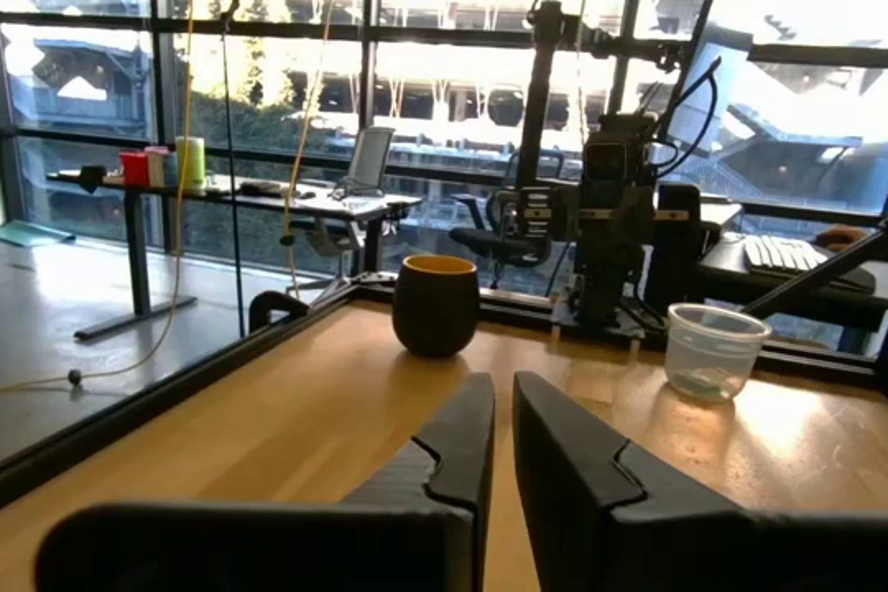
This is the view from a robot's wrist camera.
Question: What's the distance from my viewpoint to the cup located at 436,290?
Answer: 59.3 centimeters

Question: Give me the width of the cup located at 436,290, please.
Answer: 9.9 centimeters

